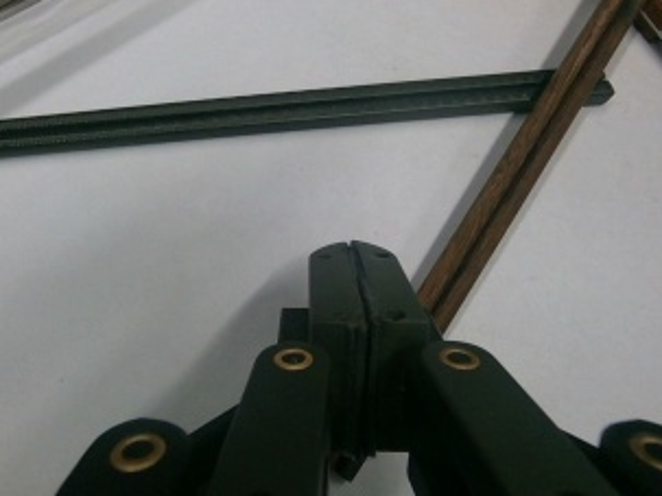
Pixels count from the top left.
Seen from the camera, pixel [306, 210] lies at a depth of 12.6 centimeters.
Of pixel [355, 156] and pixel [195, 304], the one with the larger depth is pixel [355, 156].
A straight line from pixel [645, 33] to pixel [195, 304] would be 19.3 centimeters long.
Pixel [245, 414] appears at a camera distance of 5.7 centimeters.
